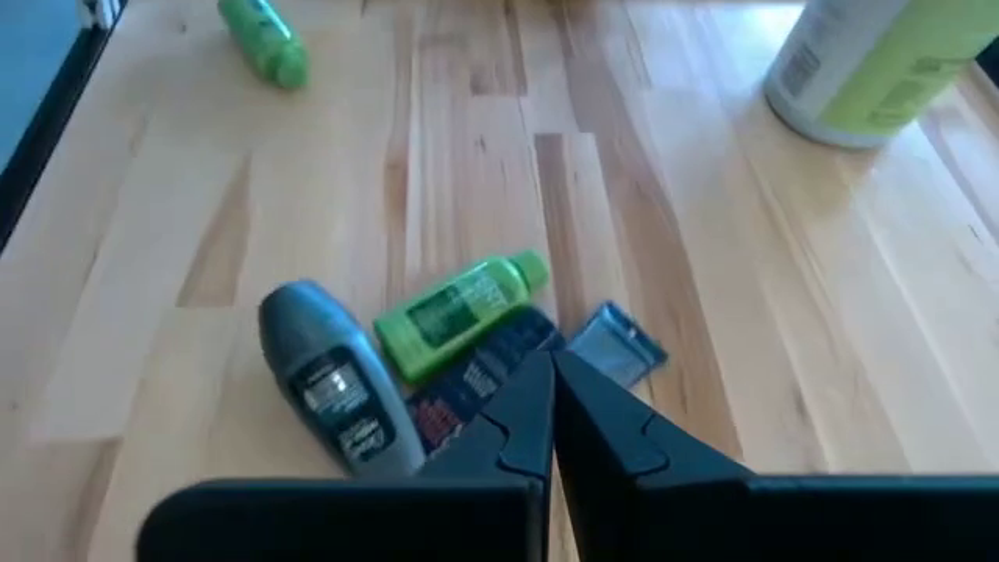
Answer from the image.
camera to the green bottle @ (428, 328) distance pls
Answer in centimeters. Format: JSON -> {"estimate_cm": 25.2}
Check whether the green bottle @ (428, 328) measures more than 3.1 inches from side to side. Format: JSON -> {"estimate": false}
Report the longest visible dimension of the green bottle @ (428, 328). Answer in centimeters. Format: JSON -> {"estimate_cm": 9.6}
